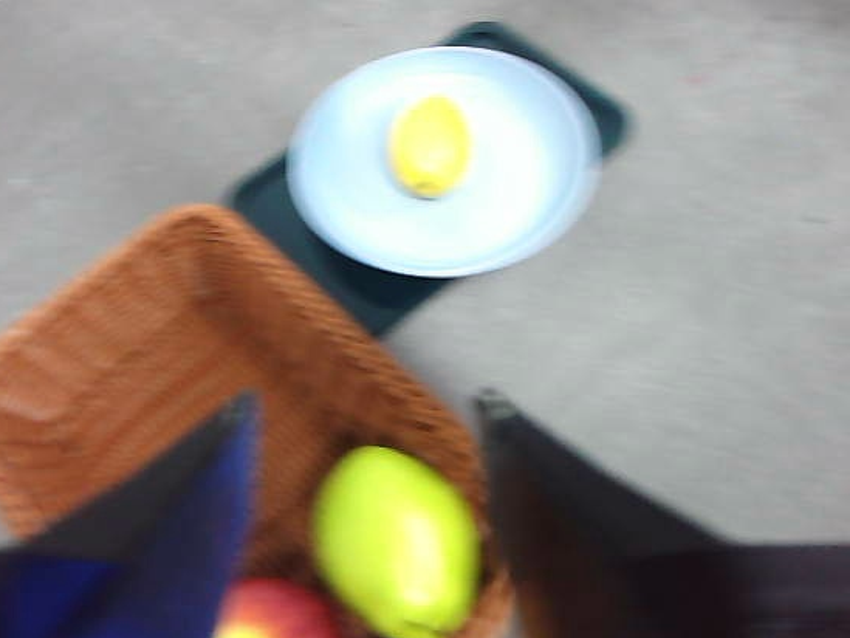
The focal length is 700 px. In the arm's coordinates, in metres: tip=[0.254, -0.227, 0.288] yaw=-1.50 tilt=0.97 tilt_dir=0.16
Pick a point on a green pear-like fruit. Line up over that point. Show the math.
Green pear-like fruit: pixel (397, 542)
Spot straight below the gripper: (431, 604)
Error right in the image ≈ -0.013 m
Error up in the image ≈ 0.024 m
Image right, in the arm's axes = (cos(yaw), sin(yaw)) = (cos(-1.50), sin(-1.50)) = (0.071, -0.997)
Image up, in the arm's axes = (-sin(yaw), cos(yaw)) = (0.997, 0.071)
Move = error right * image right + error up * image up = -0.013 * (0.071, -0.997) + 0.024 * (0.997, 0.071) = (0.023, 0.015) m
New position = tip + move = (0.254, -0.227) + (0.023, 0.015) = (0.277, -0.212) m
Length of the move = sqrt(0.023^2 + 0.015^2) = 0.027 m
Lined up before the move (within 0.02 m)? 0.027 >= 0.02, so no
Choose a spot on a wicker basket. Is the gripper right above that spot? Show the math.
Wicker basket: pixel (194, 316)
Spot straight below the gripper: (431, 604)
Error right in the image ≈ -0.151 m
Error up in the image ≈ 0.187 m
Image right, in the arm's axes = (cos(yaw), sin(yaw)) = (cos(-1.50), sin(-1.50)) = (0.071, -0.997)
Image up, in the arm's axes = (-sin(yaw), cos(yaw)) = (0.997, 0.071)
Move = error right * image right + error up * image up = -0.151 * (0.071, -0.997) + 0.187 * (0.997, 0.071) = (0.176, 0.164) m
New position = tip + move = (0.254, -0.227) + (0.176, 0.164) = (0.430, -0.063) m
Length of the move = sqrt(0.176^2 + 0.164^2) = 0.241 m
Lined up (within 0.02 m)? 0.241 >= 0.02, so no
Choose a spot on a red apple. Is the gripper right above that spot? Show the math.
Red apple: pixel (267, 610)
Spot straight below the gripper: (431, 604)
Error right in the image ≈ -0.071 m
Error up in the image ≈ -0.001 m
Image right, in the arm's axes = (cos(yaw), sin(yaw)) = (cos(-1.50), sin(-1.50)) = (0.071, -0.997)
Image up, in the arm's axes = (-sin(yaw), cos(yaw)) = (0.997, 0.071)
Move = error right * image right + error up * image up = -0.071 * (0.071, -0.997) + (-0.001) * (0.997, 0.071) = (-0.006, 0.071) m
New position = tip + move = (0.254, -0.227) + (-0.006, 0.071) = (0.248, -0.156) m
Length of the move = sqrt((-0.006)^2 + 0.071^2) = 0.071 m
Lined up (within 0.02 m)? 0.071 >= 0.02, so no
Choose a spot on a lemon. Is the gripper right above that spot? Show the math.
Lemon: pixel (428, 138)
Spot straight below the gripper: (431, 604)
Error right in the image ≈ 0.013 m
Error up in the image ≈ 0.281 m
Image right, in the arm's axes = (cos(yaw), sin(yaw)) = (cos(-1.50), sin(-1.50)) = (0.071, -0.997)
Image up, in the arm's axes = (-sin(yaw), cos(yaw)) = (0.997, 0.071)
Move = error right * image right + error up * image up = 0.013 * (0.071, -0.997) + 0.281 * (0.997, 0.071) = (0.281, 0.007) m
New position = tip + move = (0.254, -0.227) + (0.281, 0.007) = (0.535, -0.220) m
Length of the move = sqrt(0.281^2 + 0.007^2) = 0.281 m
Lined up (within 0.02 m)? 0.281 >= 0.02, so no
